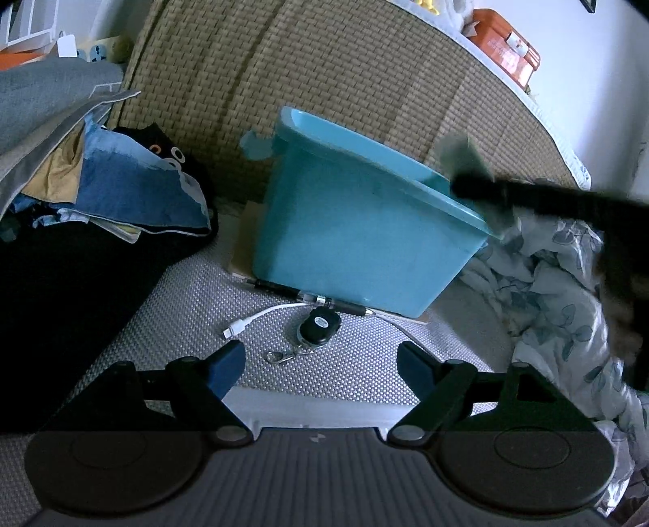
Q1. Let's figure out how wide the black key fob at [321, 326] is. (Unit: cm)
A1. 2.7 centimeters

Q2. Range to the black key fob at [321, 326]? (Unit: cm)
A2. 26.6 centimeters

